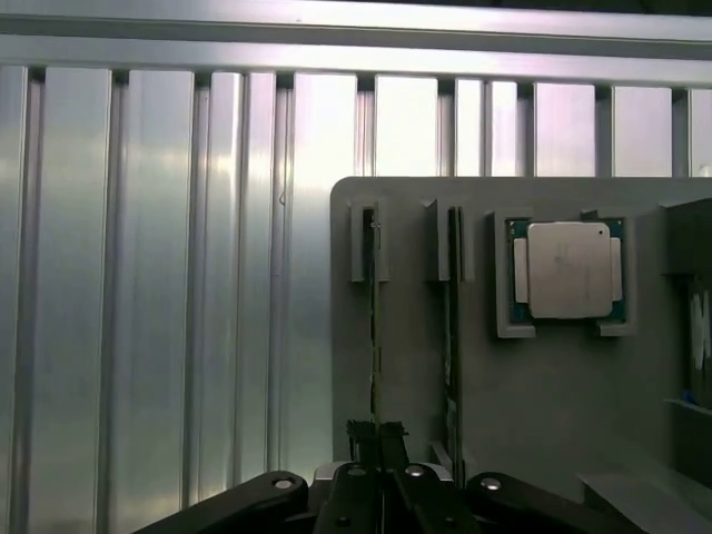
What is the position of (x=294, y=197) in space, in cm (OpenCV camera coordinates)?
(-2.9, -3.6, 21.0)

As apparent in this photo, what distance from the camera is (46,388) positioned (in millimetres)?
204

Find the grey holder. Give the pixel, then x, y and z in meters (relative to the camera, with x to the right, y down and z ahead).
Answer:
(555, 411), at (0.094, 0.065, 0.204)

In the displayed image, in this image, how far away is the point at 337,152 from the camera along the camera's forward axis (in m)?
0.212

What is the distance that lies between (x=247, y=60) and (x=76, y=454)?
0.673 feet

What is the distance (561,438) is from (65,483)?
0.234 m

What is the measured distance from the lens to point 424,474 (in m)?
0.107

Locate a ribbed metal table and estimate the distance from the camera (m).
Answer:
[167, 335], 0.207 m

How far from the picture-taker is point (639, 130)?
0.218 metres

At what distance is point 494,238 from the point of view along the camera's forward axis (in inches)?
7.72

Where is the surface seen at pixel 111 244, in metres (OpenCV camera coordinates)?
(-0.116, -0.013, 0.208)

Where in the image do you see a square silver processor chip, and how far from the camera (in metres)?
(567, 270), 0.193 metres

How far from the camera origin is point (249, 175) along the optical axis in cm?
21.2

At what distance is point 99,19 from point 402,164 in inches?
6.41

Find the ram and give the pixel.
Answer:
[375, 335]

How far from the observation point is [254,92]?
0.698ft

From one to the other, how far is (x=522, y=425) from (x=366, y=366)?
0.078 meters

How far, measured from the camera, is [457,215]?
179 mm
